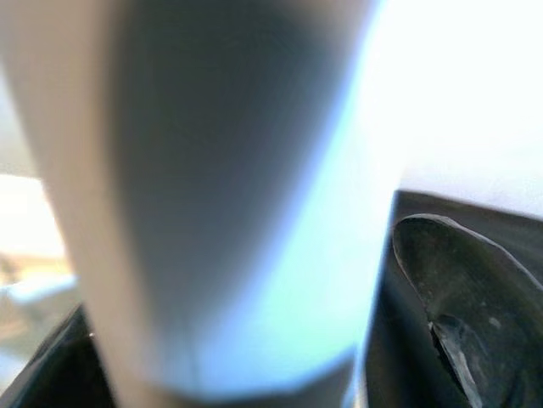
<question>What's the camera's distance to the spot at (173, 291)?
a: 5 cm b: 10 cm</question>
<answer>b</answer>
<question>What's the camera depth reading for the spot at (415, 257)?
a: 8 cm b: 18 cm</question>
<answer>a</answer>
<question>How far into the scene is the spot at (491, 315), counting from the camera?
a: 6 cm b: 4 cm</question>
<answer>a</answer>
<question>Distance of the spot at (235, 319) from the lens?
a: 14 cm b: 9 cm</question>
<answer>b</answer>
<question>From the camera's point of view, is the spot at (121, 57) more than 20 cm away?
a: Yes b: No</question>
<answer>b</answer>
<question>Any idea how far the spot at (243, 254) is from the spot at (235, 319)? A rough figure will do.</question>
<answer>2 cm</answer>
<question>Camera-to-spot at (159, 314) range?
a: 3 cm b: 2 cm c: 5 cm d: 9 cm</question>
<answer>d</answer>
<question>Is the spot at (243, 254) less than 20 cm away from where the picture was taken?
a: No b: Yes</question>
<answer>b</answer>
